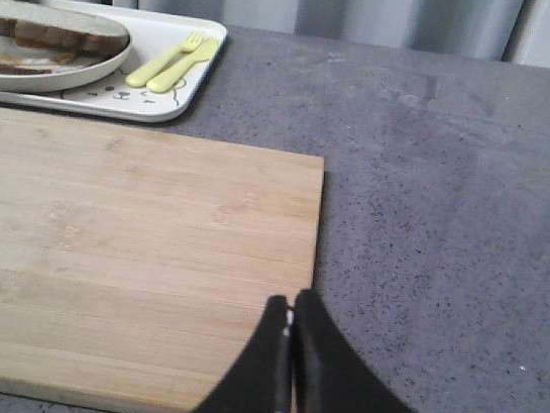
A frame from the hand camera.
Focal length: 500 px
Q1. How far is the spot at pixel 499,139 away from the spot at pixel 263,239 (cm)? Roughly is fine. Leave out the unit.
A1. 31

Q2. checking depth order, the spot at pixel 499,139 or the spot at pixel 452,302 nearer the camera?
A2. spot at pixel 452,302

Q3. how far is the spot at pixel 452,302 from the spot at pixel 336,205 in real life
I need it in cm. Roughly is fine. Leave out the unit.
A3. 12

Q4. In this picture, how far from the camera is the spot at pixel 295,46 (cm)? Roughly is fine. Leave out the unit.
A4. 67

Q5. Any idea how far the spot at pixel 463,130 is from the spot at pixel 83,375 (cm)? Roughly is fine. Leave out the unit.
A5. 43

